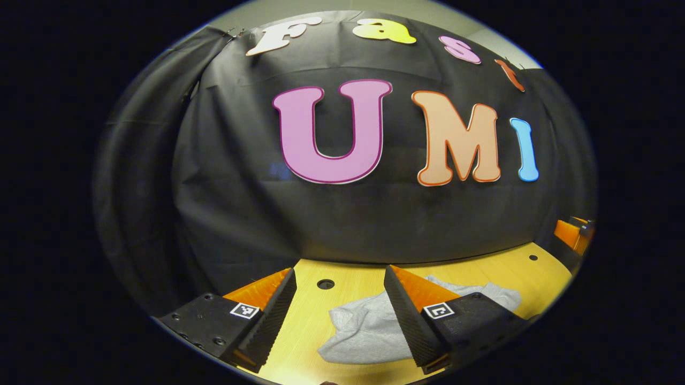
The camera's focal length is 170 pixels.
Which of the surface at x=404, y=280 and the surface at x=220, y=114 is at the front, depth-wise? the surface at x=404, y=280
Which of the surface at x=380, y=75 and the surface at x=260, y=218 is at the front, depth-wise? the surface at x=380, y=75
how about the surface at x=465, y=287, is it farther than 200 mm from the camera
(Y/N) Y
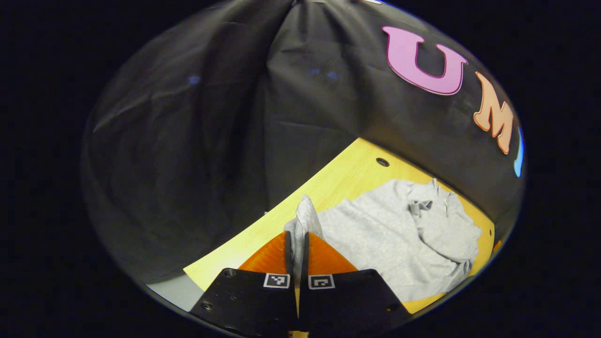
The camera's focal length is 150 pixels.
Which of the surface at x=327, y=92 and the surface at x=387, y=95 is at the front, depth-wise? the surface at x=387, y=95
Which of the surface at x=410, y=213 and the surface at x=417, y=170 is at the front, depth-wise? the surface at x=410, y=213
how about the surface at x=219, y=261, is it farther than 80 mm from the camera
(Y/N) Y
